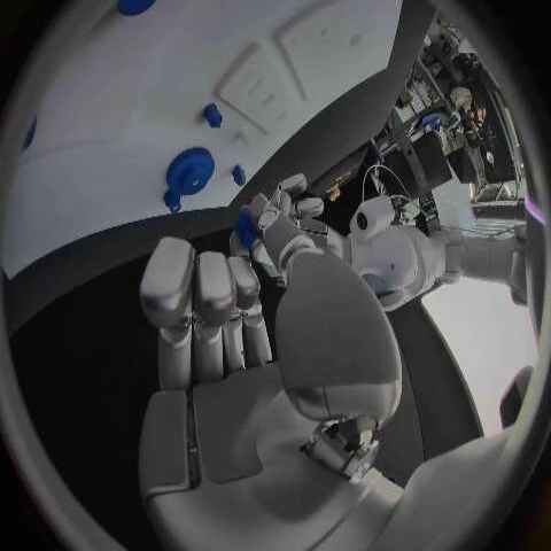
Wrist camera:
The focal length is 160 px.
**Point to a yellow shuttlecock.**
yellow shuttlecock not visible

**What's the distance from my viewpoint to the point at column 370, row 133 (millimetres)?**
393 mm

